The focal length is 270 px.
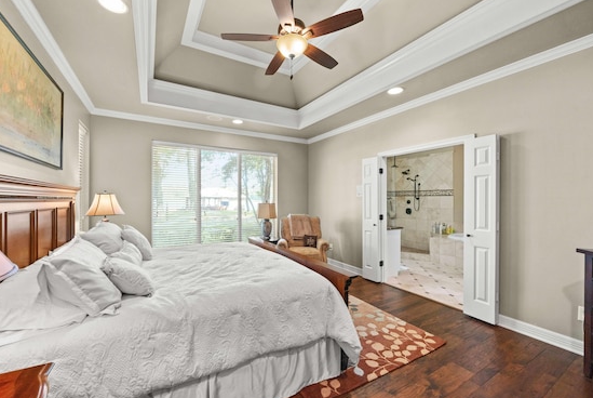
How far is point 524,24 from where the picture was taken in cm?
214

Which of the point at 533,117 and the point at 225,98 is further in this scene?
the point at 225,98

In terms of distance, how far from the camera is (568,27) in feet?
7.15

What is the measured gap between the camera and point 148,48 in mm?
2538

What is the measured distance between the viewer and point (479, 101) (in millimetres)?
3051

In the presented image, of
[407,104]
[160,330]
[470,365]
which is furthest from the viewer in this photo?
[407,104]

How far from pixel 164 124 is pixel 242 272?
324 cm

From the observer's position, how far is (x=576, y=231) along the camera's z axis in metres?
2.44

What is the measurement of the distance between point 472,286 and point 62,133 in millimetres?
4546

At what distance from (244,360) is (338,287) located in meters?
0.85

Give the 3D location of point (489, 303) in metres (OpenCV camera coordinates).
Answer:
(2.00, 1.08, 2.90)

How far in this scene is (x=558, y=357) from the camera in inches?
92.8

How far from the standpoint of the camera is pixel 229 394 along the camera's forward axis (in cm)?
164

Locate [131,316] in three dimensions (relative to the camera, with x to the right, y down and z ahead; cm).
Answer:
(-87, 61, 140)

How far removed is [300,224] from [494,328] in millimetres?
2817

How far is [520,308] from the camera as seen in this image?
9.09 ft

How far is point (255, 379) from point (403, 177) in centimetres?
622

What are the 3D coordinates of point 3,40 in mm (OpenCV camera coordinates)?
(-1710, -925, 1494)

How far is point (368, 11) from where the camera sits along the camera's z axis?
2.78 metres

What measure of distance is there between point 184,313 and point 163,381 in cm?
33

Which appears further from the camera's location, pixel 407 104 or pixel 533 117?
pixel 407 104

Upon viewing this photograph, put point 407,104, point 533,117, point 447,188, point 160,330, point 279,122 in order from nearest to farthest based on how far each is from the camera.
point 160,330
point 533,117
point 407,104
point 279,122
point 447,188

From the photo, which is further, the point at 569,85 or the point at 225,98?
the point at 225,98
